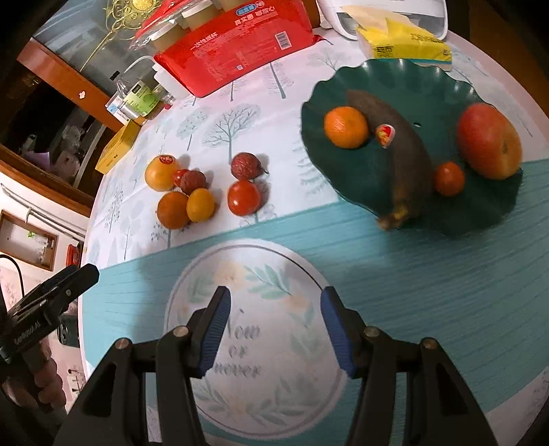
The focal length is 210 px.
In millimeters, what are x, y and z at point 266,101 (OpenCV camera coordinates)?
(-12, -198, 261)

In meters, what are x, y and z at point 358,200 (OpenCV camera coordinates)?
(0.060, -0.025, 0.140)

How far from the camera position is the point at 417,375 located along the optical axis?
5.2 cm

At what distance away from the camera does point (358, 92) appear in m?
0.158

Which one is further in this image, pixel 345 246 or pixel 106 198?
pixel 106 198

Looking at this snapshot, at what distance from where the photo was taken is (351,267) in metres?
0.154

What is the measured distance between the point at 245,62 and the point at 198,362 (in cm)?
44.2

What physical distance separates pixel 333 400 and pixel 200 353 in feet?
0.418

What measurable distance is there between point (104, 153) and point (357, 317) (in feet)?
2.481

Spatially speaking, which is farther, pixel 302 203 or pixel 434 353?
pixel 302 203

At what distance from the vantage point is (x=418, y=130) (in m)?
0.153

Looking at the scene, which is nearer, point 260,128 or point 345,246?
point 345,246

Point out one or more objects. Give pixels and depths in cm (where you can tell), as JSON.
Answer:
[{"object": "blackened banana", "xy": [405, 151], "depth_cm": 12.5}, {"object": "apple", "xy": [489, 140]}]

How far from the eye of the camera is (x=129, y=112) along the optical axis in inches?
16.51

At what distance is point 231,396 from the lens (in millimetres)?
154

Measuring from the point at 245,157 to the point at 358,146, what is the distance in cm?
10.9

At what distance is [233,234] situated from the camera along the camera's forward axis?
207mm

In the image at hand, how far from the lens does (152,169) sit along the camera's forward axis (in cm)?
24.3
